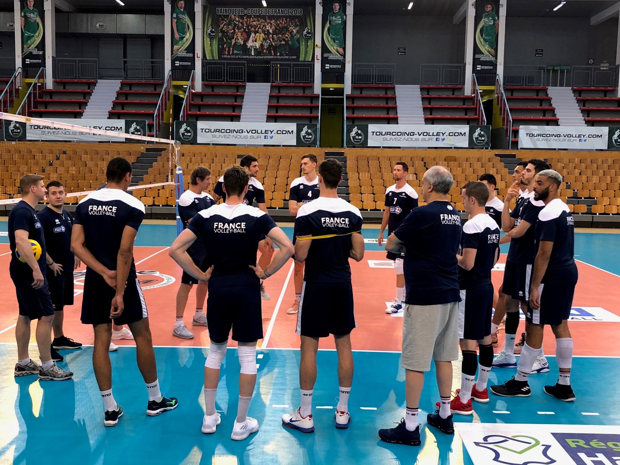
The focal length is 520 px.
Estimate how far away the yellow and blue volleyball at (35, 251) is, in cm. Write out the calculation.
Edges: (15, 251), (42, 251)
Physical size ≈ 23.6 cm
Size in pixels = 42 − 15 = 27 px
Depth = focal length × physical size ÷ size in pixels = 520 × 23.6 ÷ 27 = 454.5 cm
